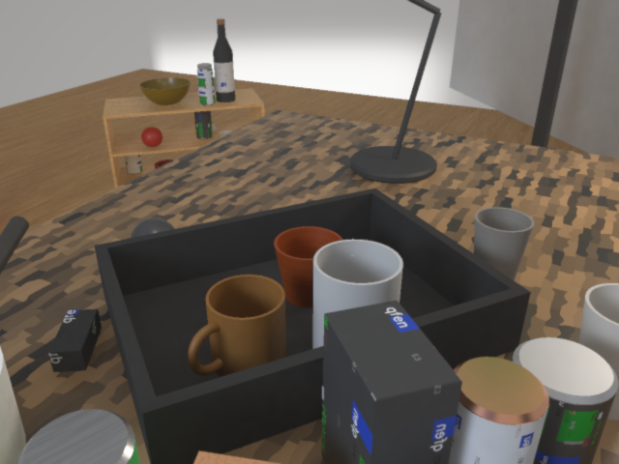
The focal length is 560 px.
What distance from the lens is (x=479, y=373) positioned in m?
0.413

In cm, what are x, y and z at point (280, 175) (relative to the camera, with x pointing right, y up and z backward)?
(-5.5, 10.8, -107.1)

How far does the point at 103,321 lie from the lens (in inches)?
26.05

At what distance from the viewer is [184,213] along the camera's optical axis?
0.924 m

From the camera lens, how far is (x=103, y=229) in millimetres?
871

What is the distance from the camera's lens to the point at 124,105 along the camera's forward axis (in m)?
2.135

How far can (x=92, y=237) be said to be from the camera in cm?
84.9

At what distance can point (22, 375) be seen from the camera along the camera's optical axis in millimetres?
578

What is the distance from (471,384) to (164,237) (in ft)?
1.406

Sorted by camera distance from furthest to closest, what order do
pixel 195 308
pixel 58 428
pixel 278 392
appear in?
1. pixel 195 308
2. pixel 278 392
3. pixel 58 428

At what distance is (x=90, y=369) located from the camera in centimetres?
58.7

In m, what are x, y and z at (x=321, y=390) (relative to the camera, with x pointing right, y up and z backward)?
(0.011, -0.145, -0.515)

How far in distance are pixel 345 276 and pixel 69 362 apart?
0.309m

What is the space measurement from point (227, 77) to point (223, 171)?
1.148 metres

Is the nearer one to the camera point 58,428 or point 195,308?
point 58,428

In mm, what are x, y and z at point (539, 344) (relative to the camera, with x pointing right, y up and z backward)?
(184, -91, -461)

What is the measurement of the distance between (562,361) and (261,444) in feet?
0.862

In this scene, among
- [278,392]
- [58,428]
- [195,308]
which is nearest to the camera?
[58,428]

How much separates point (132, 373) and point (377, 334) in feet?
0.718

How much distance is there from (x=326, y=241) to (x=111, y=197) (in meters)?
0.467

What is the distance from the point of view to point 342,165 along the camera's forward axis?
1115 millimetres
